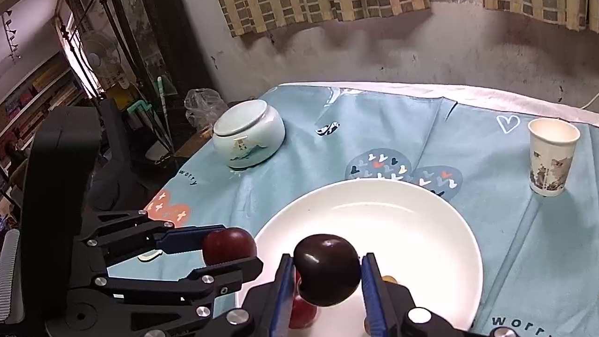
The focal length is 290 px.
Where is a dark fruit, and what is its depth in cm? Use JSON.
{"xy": [327, 263], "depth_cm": 11.5}
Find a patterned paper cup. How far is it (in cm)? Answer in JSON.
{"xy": [554, 138], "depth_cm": 24.8}
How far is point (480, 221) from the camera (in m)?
0.304
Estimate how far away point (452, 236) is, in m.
0.281
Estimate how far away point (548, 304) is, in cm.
20.6
